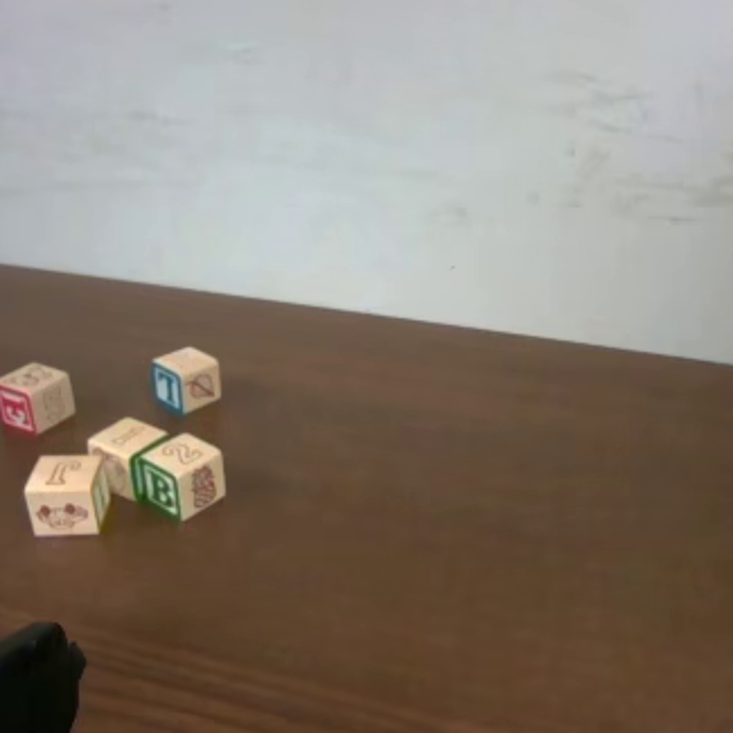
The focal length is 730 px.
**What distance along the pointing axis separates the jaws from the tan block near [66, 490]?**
9.0 in

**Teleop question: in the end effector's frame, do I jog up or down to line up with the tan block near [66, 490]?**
down

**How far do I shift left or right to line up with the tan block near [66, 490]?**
6.9 in to the left

